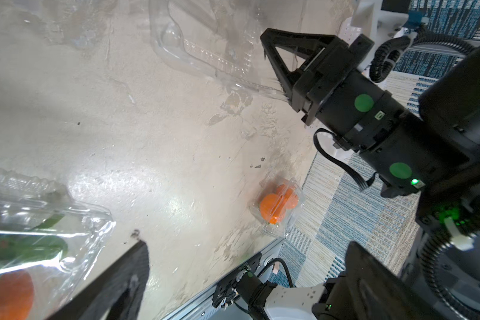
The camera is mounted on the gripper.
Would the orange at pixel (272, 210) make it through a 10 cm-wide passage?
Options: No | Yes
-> Yes
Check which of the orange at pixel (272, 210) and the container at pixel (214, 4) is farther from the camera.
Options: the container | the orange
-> the orange
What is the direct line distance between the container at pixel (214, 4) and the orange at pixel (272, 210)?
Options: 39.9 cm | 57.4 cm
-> 39.9 cm
